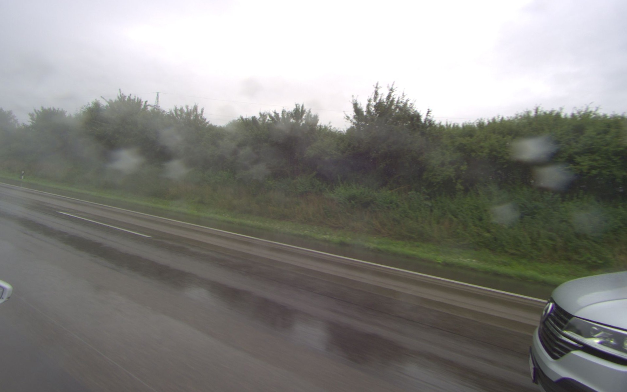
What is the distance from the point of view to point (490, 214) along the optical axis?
15.6 m

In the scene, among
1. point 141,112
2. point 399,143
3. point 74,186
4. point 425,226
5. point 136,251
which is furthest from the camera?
point 141,112

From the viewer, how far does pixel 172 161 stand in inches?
1173

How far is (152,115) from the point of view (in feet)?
110

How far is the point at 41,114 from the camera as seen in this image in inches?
1893

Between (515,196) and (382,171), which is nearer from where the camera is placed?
(515,196)

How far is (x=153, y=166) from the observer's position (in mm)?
31915

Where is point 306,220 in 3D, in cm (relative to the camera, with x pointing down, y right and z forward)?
(94, -49, 1939)

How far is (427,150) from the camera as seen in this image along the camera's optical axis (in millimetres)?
20766

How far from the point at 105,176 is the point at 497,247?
36018 mm

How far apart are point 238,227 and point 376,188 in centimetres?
916

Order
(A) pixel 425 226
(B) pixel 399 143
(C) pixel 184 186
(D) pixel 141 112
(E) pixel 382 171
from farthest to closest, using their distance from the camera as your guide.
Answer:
1. (D) pixel 141 112
2. (C) pixel 184 186
3. (E) pixel 382 171
4. (B) pixel 399 143
5. (A) pixel 425 226

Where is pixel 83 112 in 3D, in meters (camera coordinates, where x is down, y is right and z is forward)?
(-11.46, -29.80, 41.39)

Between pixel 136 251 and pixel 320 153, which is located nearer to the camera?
pixel 136 251

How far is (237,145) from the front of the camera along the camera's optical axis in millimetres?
27055

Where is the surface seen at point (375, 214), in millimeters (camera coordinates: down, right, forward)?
(500, 3333, 17850)

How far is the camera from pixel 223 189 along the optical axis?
24948 millimetres

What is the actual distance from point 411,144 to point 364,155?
369cm

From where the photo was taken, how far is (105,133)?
3636 centimetres

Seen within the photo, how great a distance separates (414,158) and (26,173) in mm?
48302

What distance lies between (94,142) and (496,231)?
42.1 metres

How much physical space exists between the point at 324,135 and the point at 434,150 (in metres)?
7.96

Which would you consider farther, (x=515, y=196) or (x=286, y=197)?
(x=286, y=197)
